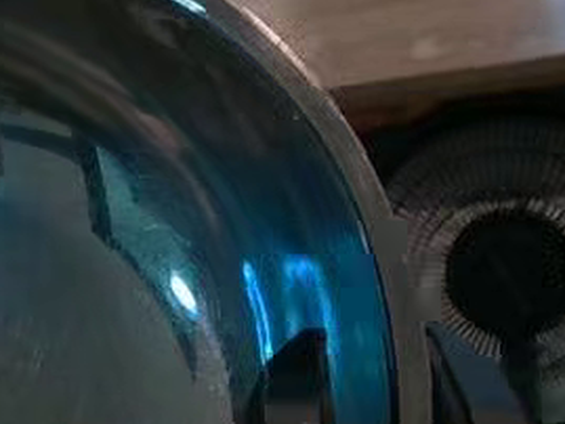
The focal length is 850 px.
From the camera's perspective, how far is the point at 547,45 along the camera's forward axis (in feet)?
1.63

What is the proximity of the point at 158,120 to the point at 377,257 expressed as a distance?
0.171ft

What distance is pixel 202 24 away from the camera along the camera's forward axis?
11.1 centimetres

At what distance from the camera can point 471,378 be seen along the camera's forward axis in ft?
0.28

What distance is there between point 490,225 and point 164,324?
2.018ft

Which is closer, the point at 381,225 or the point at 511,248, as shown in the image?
the point at 381,225

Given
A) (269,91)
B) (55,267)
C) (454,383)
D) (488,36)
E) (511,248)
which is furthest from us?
(511,248)

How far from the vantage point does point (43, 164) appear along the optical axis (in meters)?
0.14

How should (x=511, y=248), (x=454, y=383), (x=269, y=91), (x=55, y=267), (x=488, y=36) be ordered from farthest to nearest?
(x=511, y=248) → (x=488, y=36) → (x=55, y=267) → (x=269, y=91) → (x=454, y=383)

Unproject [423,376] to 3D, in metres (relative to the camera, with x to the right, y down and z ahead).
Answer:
(0.014, 0.016, 0.084)

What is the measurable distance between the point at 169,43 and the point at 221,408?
5.4 centimetres

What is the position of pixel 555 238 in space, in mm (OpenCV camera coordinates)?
(225, 23, 711)

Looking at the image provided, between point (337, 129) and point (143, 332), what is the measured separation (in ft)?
0.17

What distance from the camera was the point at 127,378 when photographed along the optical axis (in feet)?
0.44

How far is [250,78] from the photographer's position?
11.1 centimetres

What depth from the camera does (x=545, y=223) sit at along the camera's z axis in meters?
0.71

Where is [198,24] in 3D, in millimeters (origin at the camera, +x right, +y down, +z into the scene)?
(-11, -24, 111)

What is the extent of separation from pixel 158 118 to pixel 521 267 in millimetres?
634

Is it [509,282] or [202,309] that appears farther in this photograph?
[509,282]

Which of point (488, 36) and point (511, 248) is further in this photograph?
point (511, 248)

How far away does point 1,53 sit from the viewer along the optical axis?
5.37 inches

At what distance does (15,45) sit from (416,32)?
1.520 ft

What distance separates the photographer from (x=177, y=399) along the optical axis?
0.13 meters
